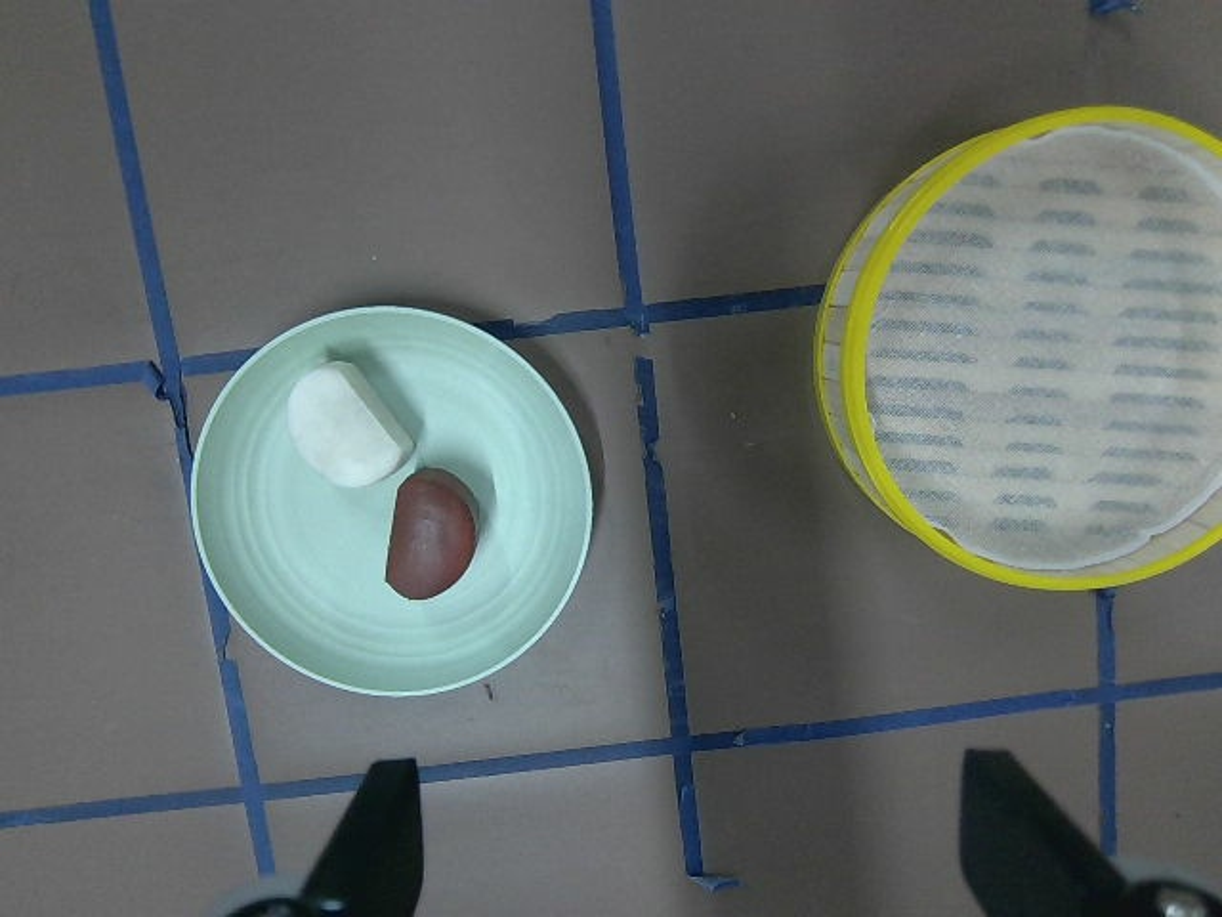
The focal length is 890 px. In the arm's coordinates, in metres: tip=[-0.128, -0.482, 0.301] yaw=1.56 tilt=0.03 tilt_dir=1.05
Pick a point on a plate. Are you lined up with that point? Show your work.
Plate: pixel (291, 543)
Spot straight below the gripper: (626, 493)
Offset right in the picture: about -0.178 m
Offset up in the picture: about -0.022 m
Picture right, in the arm's axes = (cos(yaw), sin(yaw)) = (cos(1.56), sin(1.56)) = (0.011, 1.000)
Picture up, in the arm's axes = (-sin(yaw), cos(yaw)) = (-1.000, 0.011)
Move = offset right * picture right + offset up * picture up = -0.178 * (0.011, 1.000) + (-0.022) * (-1.000, 0.011) = (0.020, -0.178) m
New position = tip + move = (-0.128, -0.482) + (0.020, -0.178) = (-0.108, -0.660) m
Length of the move = sqrt(0.020^2 + (-0.178)^2) = 0.179 m
Lined up (within 0.02 m)? 0.179 >= 0.02, so no
